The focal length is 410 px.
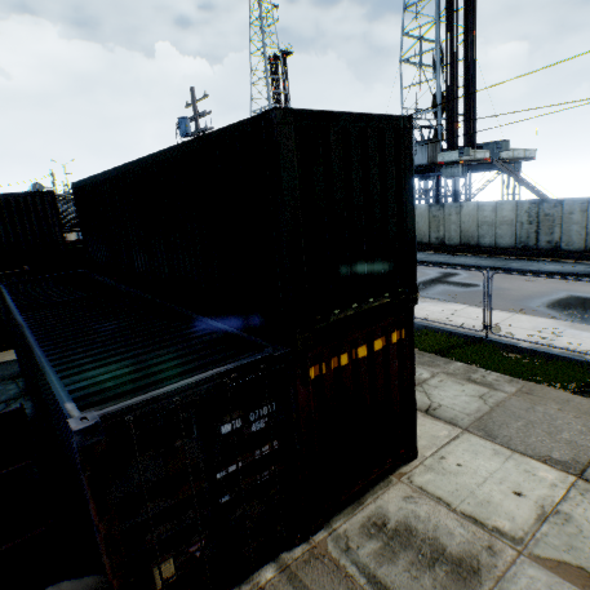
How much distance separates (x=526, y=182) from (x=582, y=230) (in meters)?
12.1

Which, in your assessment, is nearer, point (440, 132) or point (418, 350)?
point (418, 350)

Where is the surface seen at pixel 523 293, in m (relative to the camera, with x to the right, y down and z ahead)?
(10.14, -0.06, 18.02)

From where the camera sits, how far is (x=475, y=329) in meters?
13.3

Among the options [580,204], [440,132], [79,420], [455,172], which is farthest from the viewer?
[440,132]

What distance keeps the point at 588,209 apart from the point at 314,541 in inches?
906

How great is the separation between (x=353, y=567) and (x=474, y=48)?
41056 mm

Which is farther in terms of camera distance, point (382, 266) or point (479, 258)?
point (479, 258)

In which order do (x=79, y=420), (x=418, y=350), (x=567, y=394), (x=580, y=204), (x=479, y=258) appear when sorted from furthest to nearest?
(x=479, y=258) → (x=580, y=204) → (x=418, y=350) → (x=567, y=394) → (x=79, y=420)

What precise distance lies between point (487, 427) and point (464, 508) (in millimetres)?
2425

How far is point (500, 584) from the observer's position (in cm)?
519

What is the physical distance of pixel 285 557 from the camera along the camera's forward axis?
19.5ft

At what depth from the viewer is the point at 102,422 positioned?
4.24m

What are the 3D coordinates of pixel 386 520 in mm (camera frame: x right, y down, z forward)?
(1420, 3481, 6358)

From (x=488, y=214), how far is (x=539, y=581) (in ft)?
78.9

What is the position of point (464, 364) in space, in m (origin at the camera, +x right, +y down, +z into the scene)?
(4.69, 1.93, 11.33)

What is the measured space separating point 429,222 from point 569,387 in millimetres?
20996

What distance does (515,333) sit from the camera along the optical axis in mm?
13123

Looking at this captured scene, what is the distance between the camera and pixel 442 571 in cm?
545

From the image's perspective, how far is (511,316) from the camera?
14.7 m

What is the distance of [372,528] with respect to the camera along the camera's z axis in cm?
624

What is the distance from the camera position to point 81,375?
18.5 ft

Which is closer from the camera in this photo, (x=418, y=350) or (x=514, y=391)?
(x=514, y=391)
